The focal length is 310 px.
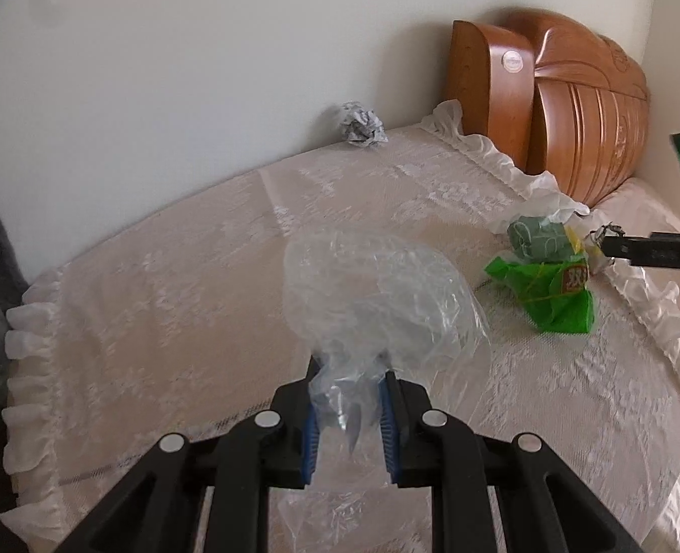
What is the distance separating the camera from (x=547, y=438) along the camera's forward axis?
16.2 cm

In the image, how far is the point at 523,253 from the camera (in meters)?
0.234

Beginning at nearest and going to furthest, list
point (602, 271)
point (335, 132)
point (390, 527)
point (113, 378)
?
point (390, 527) → point (113, 378) → point (602, 271) → point (335, 132)

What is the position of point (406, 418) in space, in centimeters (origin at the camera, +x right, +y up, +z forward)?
(1.9, -4.0, 8.0)

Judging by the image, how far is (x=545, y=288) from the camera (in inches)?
7.76

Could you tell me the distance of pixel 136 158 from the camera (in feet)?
0.989

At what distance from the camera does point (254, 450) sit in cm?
6.5

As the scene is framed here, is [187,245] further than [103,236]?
No

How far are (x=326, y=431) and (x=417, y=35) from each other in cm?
50.0

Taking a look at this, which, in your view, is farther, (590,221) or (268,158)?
(268,158)

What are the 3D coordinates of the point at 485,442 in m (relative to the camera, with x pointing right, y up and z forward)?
(0.040, -0.046, 0.071)

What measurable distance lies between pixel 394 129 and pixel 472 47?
185 millimetres

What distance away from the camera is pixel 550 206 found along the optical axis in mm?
240

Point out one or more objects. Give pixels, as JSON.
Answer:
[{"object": "lace cloth", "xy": [163, 312]}, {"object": "clear bag", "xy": [380, 307]}]

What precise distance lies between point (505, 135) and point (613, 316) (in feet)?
1.080

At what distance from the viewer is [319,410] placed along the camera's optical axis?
0.091m

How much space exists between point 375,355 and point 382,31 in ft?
1.430

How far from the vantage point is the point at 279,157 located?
0.404 m
